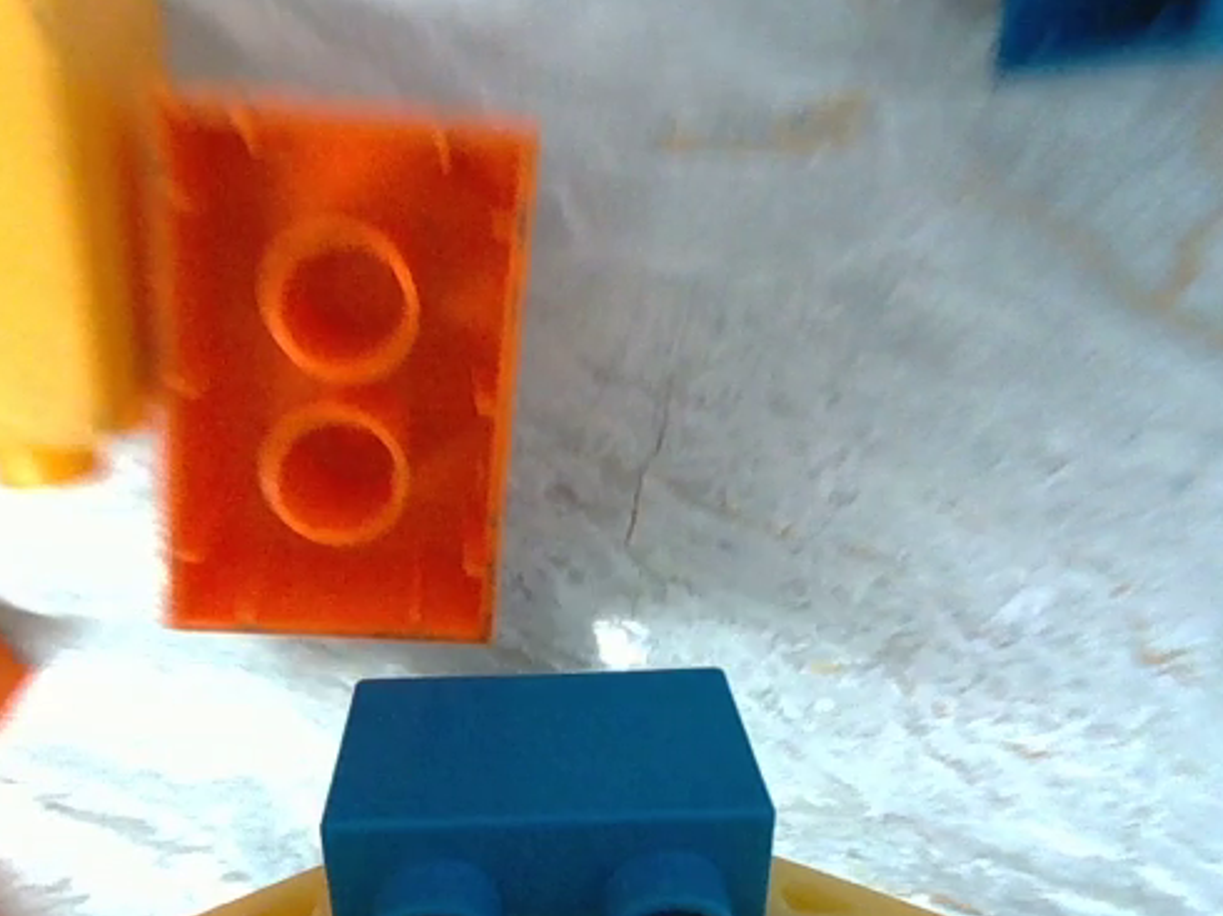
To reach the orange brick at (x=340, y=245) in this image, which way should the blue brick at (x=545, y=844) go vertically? Up.
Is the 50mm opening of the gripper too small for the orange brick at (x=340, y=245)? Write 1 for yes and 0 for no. 0
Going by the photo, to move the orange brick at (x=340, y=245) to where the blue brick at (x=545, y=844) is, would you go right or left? Right.
